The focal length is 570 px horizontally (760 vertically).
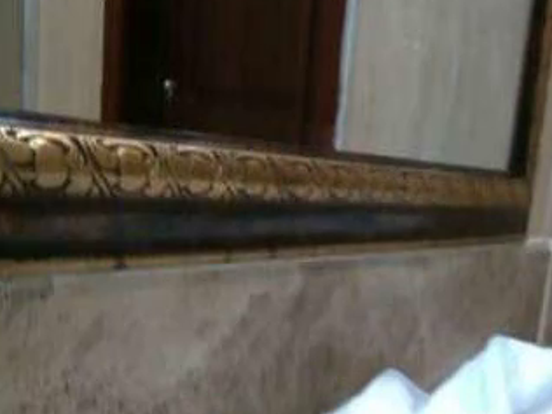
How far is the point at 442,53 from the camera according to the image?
0.781 meters

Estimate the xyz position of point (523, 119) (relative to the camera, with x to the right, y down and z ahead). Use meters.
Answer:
(0.252, -0.067, 0.569)

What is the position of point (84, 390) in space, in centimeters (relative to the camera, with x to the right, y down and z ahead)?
(-10.2, 7.4, 30.8)

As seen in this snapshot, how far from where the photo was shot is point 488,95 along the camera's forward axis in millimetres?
731

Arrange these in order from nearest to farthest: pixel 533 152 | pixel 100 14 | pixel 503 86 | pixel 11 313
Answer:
pixel 11 313, pixel 533 152, pixel 503 86, pixel 100 14

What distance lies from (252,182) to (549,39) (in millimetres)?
377

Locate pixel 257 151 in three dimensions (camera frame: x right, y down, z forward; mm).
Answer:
(-11, -24, 351)

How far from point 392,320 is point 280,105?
0.703 metres

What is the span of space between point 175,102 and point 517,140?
0.974 metres

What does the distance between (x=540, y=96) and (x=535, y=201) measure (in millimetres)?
110

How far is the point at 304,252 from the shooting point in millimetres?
397

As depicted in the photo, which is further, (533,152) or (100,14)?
(100,14)

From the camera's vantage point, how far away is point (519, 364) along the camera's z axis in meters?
0.437

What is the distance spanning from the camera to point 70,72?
1.554 meters

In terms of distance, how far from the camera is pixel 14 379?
0.935 ft

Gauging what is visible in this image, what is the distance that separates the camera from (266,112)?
1166mm

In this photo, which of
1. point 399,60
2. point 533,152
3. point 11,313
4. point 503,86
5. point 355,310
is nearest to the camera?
point 11,313

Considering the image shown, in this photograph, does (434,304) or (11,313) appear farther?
(434,304)

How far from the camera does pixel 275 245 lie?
1.241 feet

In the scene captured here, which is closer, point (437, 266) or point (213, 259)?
point (213, 259)

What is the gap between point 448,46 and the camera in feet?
2.548

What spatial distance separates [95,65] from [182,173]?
1305mm

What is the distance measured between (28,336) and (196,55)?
111.1 cm
